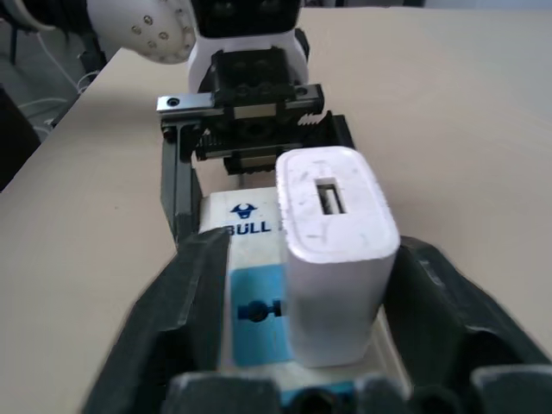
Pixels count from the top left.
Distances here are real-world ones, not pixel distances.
1. Measure the spot at pixel x=92, y=20 to the spot at pixel x=269, y=297, straight line. Roughly is fine.
22 cm
2. The spot at pixel x=177, y=14 is further than the spot at pixel x=187, y=153 by how much? Roughly is fine.
6 cm
3. If you measured straight from the spot at pixel x=177, y=14 to the spot at pixel x=187, y=153 with a ruler, what would you get? Roughly is fine.
11 cm
4. I want the one farther from the camera, the spot at pixel x=92, y=20 or the spot at pixel x=269, y=297.
The spot at pixel x=92, y=20
5. I'd like to know the distance between the spot at pixel x=241, y=203 and the spot at pixel x=217, y=93. Roughly is fine.
5 cm
6. From the viewpoint of this shot, is the spot at pixel x=217, y=93 under 10 cm away? Write 1 for yes and 0 for no.
0
7. Which of the spot at pixel x=241, y=203 and the spot at pixel x=428, y=303 is at the front, depth-wise?
The spot at pixel x=428, y=303
